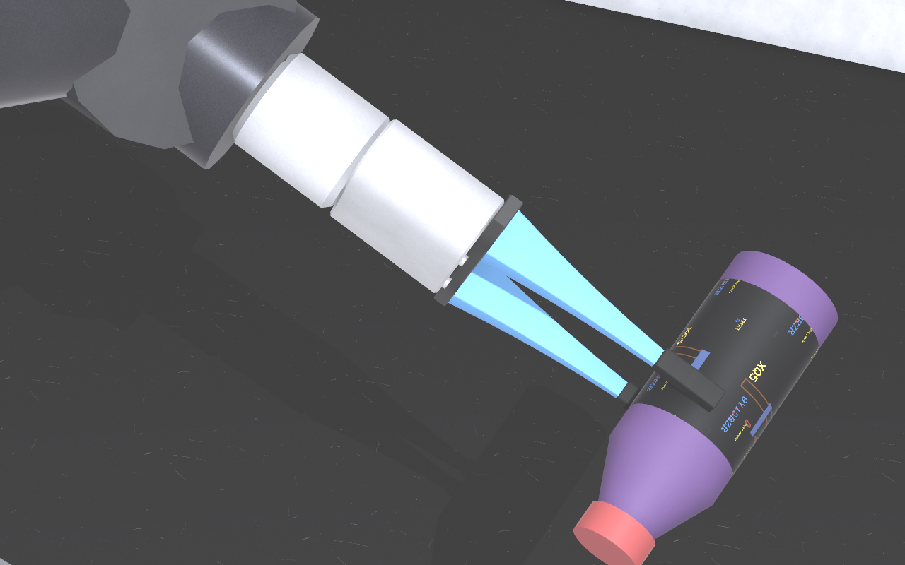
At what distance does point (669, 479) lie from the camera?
1.098 meters

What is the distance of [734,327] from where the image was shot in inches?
44.01

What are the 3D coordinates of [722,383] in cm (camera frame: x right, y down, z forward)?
(10.6, 4.0, 110.8)

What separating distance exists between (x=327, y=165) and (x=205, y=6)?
79mm

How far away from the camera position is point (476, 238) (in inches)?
42.99

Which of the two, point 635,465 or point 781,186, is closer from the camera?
point 635,465

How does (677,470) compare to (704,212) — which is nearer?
(677,470)

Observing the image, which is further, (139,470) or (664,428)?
(139,470)

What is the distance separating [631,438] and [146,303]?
2.331 metres

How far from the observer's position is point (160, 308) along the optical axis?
3.378 metres

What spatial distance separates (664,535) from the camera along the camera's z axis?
9.333 feet

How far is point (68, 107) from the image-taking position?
4.032m

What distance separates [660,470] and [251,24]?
0.774 ft

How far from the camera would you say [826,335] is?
3.737ft

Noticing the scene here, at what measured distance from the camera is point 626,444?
1106 mm

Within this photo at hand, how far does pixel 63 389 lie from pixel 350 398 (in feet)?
1.069

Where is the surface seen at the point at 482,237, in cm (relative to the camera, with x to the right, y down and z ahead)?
(1.2, -1.7, 109.2)
